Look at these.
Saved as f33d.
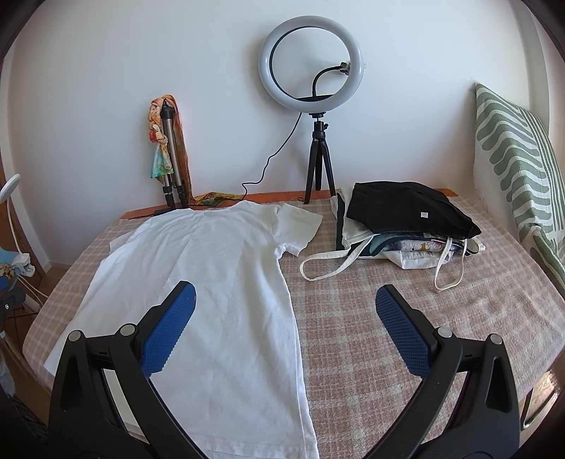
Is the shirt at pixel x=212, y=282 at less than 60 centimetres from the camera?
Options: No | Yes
Yes

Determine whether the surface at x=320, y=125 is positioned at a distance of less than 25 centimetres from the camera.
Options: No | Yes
No

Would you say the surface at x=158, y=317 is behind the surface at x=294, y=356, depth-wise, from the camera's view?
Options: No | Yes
No

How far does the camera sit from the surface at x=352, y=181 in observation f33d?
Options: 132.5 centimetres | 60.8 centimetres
60.8 centimetres

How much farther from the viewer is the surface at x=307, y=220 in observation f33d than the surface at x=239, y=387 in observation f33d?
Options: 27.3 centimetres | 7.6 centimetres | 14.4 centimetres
27.3 centimetres

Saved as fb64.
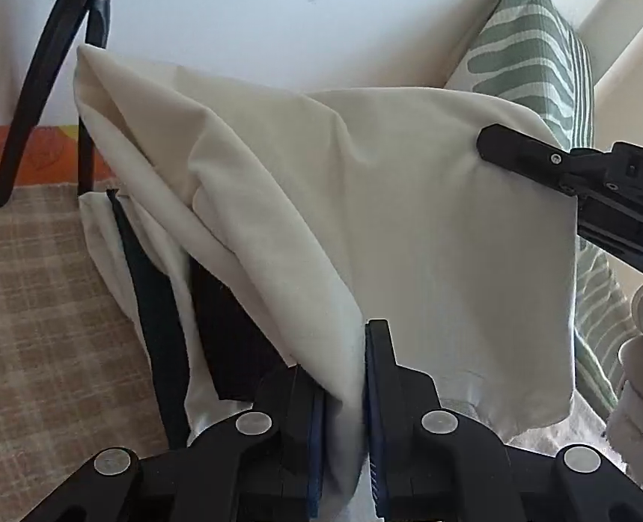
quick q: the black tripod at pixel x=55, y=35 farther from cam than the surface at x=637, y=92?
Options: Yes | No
No

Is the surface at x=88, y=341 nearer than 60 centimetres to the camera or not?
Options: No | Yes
Yes

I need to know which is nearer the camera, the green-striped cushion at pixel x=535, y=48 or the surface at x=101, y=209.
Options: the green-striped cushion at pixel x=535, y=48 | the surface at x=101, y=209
the surface at x=101, y=209

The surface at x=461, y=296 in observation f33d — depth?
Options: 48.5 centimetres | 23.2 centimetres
23.2 centimetres

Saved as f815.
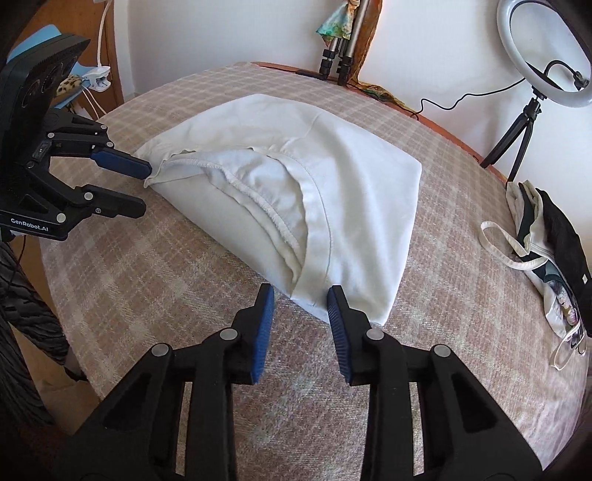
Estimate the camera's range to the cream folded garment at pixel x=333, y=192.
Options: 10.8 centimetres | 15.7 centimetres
15.7 centimetres

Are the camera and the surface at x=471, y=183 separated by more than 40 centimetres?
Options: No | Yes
No

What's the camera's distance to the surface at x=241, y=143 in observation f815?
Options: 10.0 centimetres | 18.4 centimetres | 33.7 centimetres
18.4 centimetres

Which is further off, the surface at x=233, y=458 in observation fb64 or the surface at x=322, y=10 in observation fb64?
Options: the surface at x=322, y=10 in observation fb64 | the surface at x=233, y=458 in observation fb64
the surface at x=322, y=10 in observation fb64

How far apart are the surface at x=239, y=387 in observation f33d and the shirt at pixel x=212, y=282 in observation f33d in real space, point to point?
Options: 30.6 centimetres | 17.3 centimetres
17.3 centimetres

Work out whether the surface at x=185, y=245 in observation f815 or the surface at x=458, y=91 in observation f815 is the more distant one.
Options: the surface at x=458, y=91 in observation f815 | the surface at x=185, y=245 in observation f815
the surface at x=458, y=91 in observation f815

